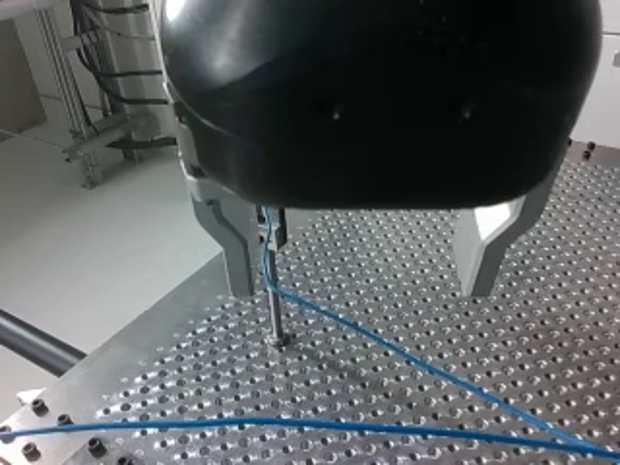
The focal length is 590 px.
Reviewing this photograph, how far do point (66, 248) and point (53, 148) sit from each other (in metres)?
0.81

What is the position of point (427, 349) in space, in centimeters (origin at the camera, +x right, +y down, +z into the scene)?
(9.8, 9.8, 49.1)

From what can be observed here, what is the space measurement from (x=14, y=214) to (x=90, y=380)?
1.83m

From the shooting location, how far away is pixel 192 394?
0.46 m

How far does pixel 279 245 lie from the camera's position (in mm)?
442

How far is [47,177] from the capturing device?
230.4 cm

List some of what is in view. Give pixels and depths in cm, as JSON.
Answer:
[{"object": "slender metal post", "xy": [274, 314], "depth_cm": 49.1}]

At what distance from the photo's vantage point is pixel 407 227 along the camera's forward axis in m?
0.65

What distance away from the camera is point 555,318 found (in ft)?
1.69

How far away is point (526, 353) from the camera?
0.48 meters

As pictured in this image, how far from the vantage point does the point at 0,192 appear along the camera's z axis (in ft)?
7.29

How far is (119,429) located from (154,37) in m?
1.89

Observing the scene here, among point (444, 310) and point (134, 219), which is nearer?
point (444, 310)

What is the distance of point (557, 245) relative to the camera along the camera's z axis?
0.60 metres

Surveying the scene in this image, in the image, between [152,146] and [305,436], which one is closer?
[305,436]

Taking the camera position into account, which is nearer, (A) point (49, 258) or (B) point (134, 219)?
(A) point (49, 258)

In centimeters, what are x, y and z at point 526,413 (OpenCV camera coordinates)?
(15.9, 13.4, 43.1)

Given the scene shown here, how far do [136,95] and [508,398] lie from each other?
2.06 m
